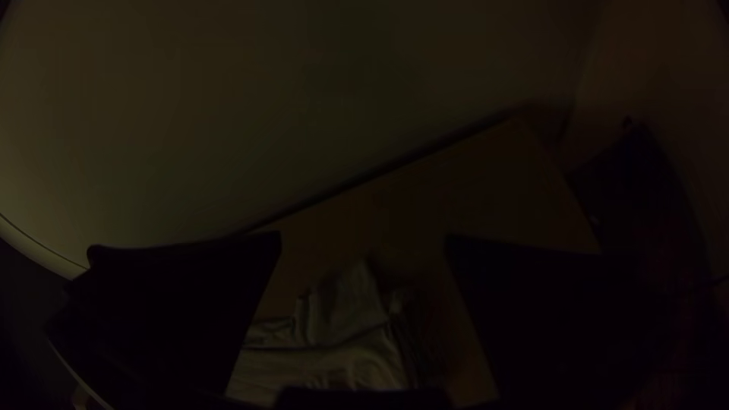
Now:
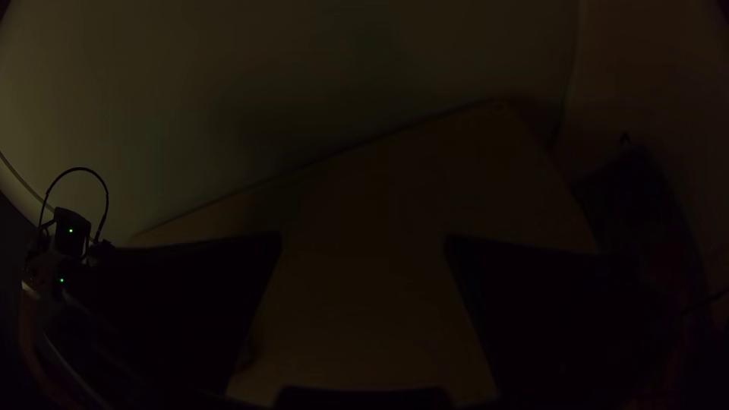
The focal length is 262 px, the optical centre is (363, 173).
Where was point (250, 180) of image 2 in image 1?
[261, 215]
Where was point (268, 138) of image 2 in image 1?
[275, 178]
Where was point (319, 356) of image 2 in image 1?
[362, 389]
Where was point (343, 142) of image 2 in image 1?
[355, 171]
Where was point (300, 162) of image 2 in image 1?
[311, 193]
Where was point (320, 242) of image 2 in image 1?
[347, 285]
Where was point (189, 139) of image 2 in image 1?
[191, 188]
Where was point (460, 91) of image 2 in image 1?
[474, 108]
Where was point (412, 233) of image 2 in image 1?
[438, 272]
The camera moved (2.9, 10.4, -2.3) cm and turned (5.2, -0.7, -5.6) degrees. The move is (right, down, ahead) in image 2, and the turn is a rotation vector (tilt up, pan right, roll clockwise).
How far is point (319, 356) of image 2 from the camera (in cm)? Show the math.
Match in image 1: (362, 389)
Lens distortion: too large to triangulate
Depth by eye ~ 29.5 cm
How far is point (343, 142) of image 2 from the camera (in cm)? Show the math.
Match in image 1: (355, 171)
Lens distortion: small
Corrected for the turn = (355, 171) rotated by (-5.2, 0.7, 5.6) degrees = (357, 194)
Shift in y = 194 - 142 = 52 px
Pixels from centre = 194 - 173 = 21 px
Depth = (focal length * move down - pixels from centre * move ahead) / shift = (262 * 10.4 - 21 * (-2.3)) / 52 = (2724.8 - (-48.3)) / 52 = 2773.1 / 52 = 53.3 cm
